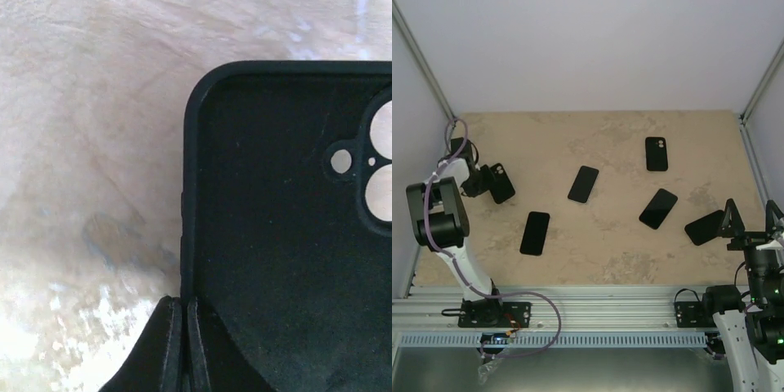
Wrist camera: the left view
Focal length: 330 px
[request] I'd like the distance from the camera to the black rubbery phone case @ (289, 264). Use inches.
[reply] about 4 in
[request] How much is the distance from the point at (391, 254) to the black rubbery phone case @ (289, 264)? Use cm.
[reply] about 3 cm
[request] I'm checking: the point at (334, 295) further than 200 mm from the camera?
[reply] no
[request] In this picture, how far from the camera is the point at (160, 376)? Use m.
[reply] about 0.05 m
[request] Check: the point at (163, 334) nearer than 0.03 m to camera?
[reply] no
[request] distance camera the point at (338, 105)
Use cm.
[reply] about 9 cm
